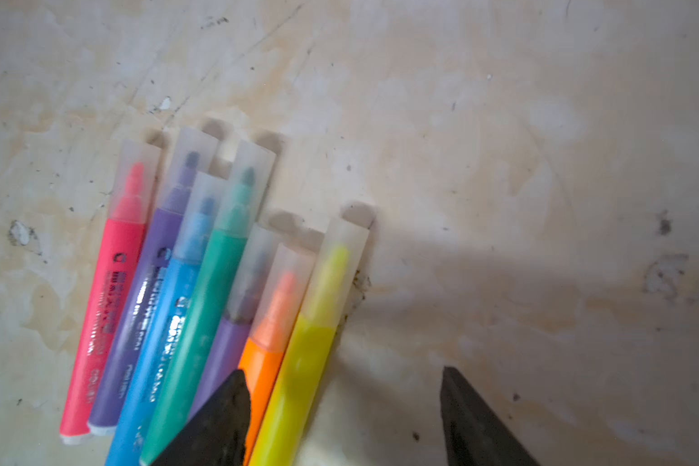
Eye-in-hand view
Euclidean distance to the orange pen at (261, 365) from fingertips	3.7 cm
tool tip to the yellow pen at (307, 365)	2.2 cm
